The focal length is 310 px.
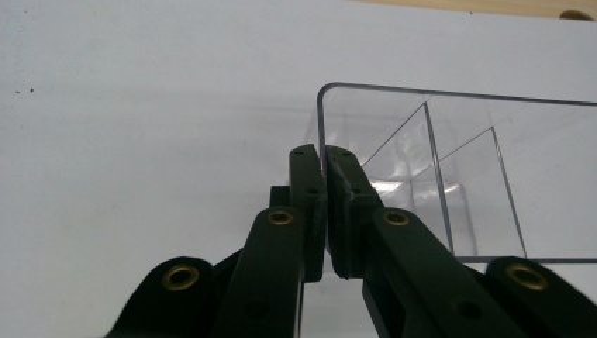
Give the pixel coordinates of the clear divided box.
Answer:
[449,169]

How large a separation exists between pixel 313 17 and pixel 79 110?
0.18 metres

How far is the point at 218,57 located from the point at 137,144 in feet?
0.28

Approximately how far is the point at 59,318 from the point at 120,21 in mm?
198

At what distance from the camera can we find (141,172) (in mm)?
191

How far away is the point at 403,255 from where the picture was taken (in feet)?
0.21

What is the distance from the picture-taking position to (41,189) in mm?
180

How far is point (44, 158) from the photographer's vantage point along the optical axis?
18.5cm

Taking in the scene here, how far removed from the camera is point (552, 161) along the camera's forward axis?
236 mm

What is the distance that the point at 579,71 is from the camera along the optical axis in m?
0.27

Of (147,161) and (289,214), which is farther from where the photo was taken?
(147,161)

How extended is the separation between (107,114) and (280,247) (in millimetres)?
187

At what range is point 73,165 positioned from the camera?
18.6cm

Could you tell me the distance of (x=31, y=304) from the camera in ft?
0.53

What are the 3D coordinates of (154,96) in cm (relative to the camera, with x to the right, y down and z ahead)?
(-9.9, -5.0, 20.8)

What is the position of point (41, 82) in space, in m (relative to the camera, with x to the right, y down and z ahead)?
(-0.169, -0.057, 0.200)

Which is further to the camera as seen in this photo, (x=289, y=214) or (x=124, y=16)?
(x=124, y=16)

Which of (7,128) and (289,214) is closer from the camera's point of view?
(289,214)
